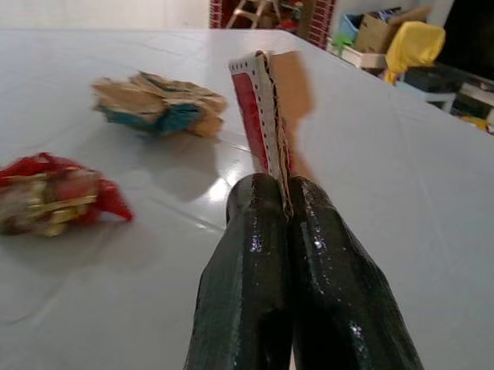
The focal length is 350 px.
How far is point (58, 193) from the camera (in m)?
0.21
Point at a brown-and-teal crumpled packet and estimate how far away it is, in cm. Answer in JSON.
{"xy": [157, 104], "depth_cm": 31.2}
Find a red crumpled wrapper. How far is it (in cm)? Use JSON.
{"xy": [43, 200], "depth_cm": 20.5}
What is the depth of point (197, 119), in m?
0.29
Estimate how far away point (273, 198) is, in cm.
8.3
